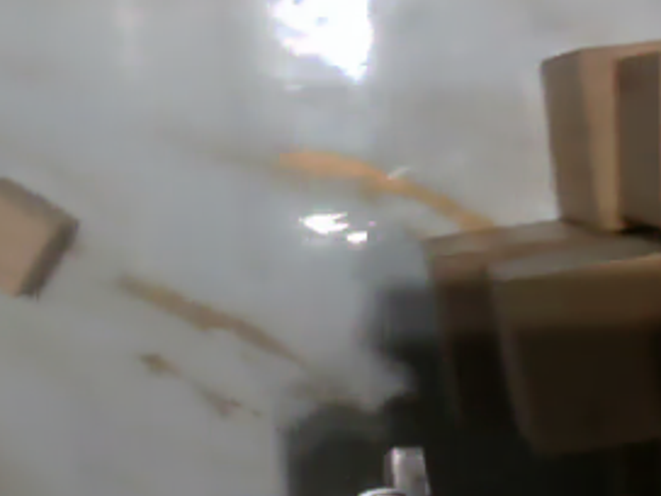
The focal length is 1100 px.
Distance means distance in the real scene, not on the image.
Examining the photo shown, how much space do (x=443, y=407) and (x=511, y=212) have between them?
0.250 feet

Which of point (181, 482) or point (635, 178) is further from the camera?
point (181, 482)

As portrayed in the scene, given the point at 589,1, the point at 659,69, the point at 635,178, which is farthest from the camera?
the point at 589,1

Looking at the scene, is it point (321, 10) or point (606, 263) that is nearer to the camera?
point (606, 263)

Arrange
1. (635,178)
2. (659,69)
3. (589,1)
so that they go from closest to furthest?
(659,69) → (635,178) → (589,1)

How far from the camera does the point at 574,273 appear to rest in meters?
0.290

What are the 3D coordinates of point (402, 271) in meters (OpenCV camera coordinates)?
(0.026, 0.008, 0.401)

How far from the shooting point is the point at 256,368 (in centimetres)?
40.6

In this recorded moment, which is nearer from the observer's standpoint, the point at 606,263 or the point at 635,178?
the point at 606,263

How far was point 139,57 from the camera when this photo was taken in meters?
0.394

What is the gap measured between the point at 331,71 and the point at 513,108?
0.220ft

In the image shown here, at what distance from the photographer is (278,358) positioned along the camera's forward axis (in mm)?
405

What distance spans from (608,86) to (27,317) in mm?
221

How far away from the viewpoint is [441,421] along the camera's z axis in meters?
0.407

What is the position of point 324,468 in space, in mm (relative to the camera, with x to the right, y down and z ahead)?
(-2, 81, 409)

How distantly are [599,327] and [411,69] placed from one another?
0.458 ft

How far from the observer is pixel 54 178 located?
0.400 metres

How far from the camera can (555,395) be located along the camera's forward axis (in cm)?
29.4

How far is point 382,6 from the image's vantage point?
39.1 cm

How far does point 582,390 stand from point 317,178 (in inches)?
5.60

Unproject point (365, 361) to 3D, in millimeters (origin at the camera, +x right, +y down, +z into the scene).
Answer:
(13, 42, 405)

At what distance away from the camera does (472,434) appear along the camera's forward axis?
1.336ft

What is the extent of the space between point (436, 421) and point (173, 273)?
0.364 feet
